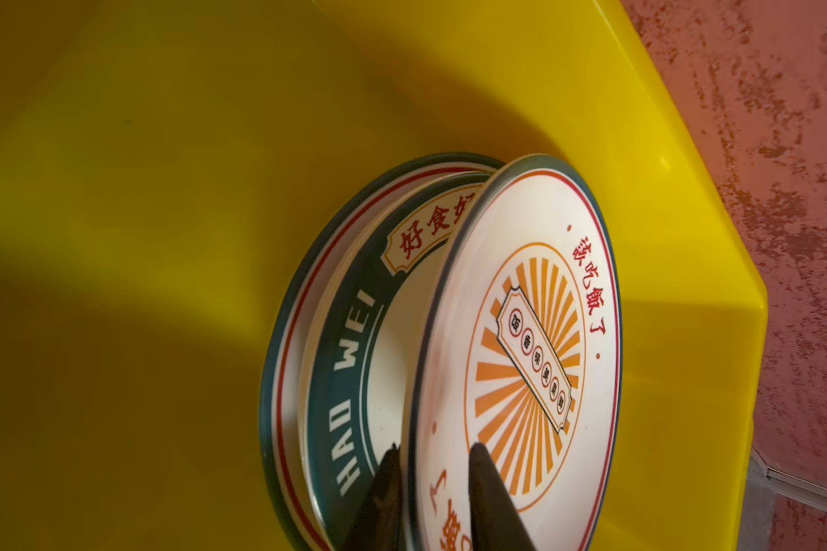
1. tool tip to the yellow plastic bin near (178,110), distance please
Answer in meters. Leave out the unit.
0.140
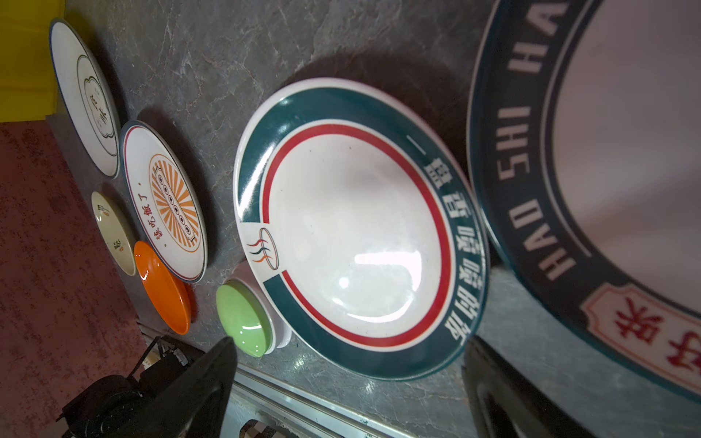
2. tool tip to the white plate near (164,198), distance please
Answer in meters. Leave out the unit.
0.308
